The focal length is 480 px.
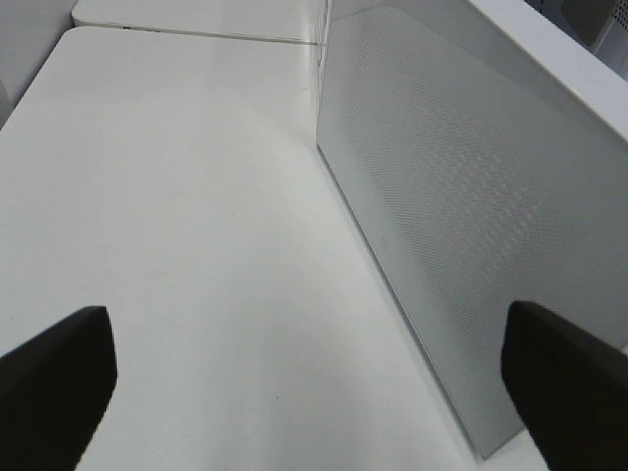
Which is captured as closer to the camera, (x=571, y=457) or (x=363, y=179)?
(x=571, y=457)

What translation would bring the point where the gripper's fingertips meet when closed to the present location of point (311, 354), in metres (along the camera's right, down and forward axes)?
(0.000, 0.079, 0.261)

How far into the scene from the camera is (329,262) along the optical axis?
0.442m

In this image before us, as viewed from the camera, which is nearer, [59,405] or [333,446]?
[59,405]

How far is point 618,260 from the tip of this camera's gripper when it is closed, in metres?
0.153

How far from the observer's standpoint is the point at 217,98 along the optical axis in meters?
0.593

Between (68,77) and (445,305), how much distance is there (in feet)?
1.702

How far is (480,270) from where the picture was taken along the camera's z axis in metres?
0.298

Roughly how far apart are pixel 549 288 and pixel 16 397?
0.236 metres

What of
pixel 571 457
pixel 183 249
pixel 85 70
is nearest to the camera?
pixel 571 457

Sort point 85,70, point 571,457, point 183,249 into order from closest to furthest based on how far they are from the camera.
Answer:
point 571,457, point 183,249, point 85,70

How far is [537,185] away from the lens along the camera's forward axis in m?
0.240

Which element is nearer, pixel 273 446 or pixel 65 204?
pixel 273 446

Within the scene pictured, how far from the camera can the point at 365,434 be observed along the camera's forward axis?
34.5 cm

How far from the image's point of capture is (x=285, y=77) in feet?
2.081

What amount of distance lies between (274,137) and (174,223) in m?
0.160

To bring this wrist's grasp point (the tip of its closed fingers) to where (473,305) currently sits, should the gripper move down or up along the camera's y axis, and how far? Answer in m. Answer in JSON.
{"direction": "down", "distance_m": 0.027}

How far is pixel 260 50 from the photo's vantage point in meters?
0.674

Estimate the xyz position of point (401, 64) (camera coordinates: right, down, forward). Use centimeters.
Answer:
(6.3, -10.5, 33.9)

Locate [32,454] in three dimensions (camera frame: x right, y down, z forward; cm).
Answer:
(-5.0, 4.3, 8.7)

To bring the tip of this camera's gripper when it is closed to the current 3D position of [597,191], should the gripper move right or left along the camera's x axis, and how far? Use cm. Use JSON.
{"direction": "right", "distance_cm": 12.1}

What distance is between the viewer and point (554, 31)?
0.242 metres

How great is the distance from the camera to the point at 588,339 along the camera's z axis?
9.9 centimetres

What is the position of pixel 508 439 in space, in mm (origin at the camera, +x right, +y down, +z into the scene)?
(123, 140, 305)

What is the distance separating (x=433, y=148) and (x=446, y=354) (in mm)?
155

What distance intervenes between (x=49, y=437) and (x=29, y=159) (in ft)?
1.568

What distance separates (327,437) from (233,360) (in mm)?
89
